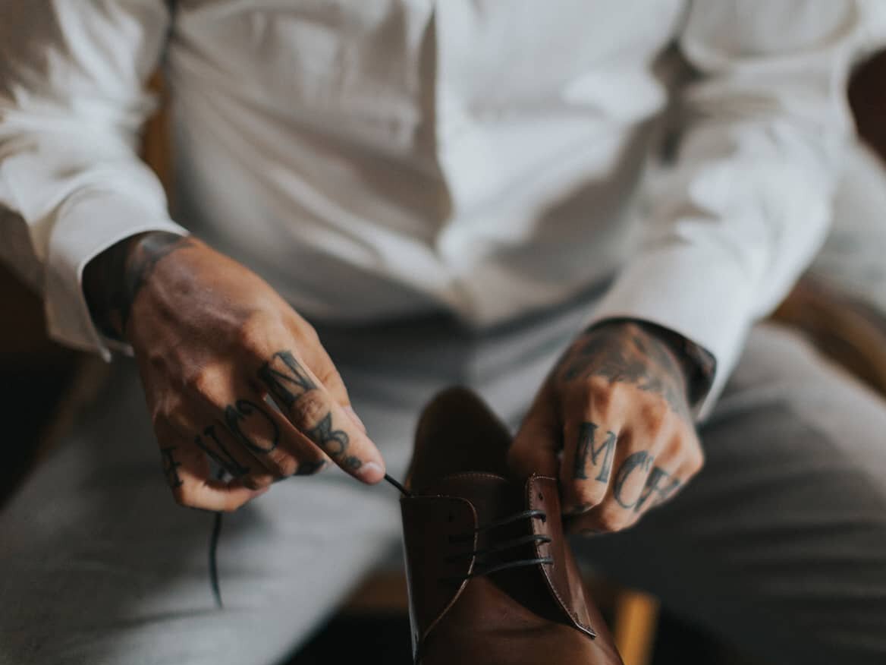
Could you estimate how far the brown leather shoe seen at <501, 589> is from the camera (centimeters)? 62.4 centimetres
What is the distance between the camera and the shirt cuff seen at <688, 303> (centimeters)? 75.8 centimetres
